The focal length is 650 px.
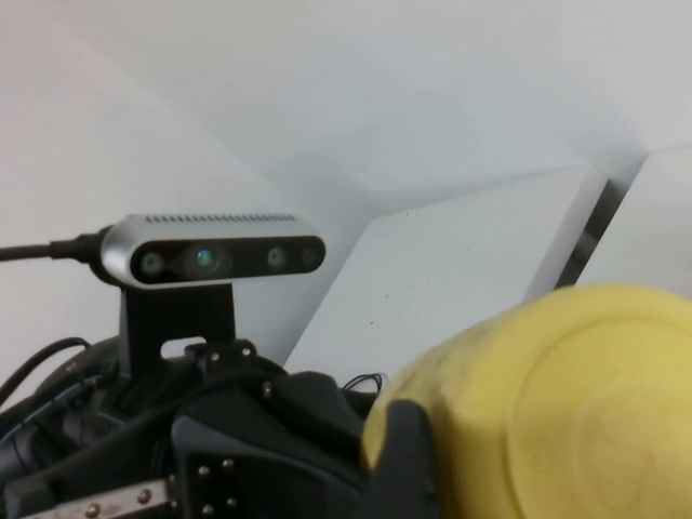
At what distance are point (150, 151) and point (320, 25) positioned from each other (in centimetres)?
49.1

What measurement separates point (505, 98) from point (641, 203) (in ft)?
0.674

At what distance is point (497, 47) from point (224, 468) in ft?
2.105

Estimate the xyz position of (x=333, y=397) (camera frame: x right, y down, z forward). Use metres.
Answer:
(-0.003, 0.041, 0.217)

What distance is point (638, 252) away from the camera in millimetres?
666

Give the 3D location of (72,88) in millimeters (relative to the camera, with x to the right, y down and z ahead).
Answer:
(-468, -321, 1142)

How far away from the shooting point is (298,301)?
4.623 ft

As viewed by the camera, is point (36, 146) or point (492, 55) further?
point (36, 146)

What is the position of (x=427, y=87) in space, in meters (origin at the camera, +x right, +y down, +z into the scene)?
(0.109, -0.244, 0.860)

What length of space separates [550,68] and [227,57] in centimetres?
55.0

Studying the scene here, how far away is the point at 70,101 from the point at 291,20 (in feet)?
1.566

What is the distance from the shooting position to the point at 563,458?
11.6 cm

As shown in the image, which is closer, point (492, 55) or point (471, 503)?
point (471, 503)

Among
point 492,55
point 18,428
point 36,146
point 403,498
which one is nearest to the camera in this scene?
point 403,498

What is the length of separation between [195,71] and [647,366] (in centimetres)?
114.1

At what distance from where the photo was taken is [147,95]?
1.208 meters

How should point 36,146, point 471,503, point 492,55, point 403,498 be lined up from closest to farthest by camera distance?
point 403,498
point 471,503
point 492,55
point 36,146

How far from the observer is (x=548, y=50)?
0.685 meters

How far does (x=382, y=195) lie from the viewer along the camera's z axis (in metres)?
1.240

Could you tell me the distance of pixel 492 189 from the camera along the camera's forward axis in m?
1.019

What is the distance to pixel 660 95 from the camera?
25.93 inches

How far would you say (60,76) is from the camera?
3.710ft

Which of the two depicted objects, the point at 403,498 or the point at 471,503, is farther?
the point at 471,503
